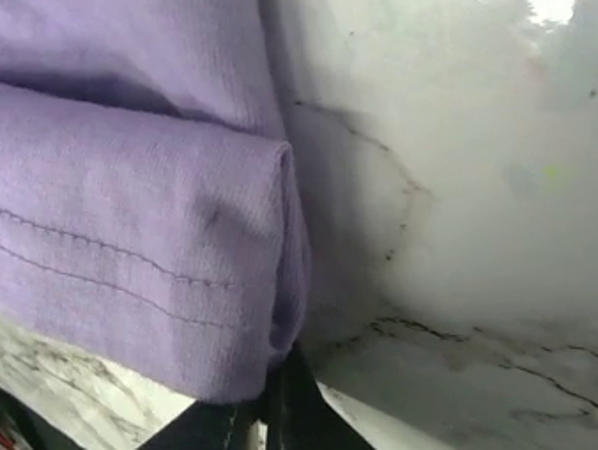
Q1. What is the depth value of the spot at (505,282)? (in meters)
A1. 0.095 m

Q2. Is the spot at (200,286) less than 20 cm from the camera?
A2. yes

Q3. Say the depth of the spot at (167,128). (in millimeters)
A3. 102 mm

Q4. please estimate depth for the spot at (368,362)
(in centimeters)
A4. 13.0 cm

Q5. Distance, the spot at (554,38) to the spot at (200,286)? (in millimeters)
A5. 58 mm

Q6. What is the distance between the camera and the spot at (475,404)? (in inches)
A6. 4.6 in

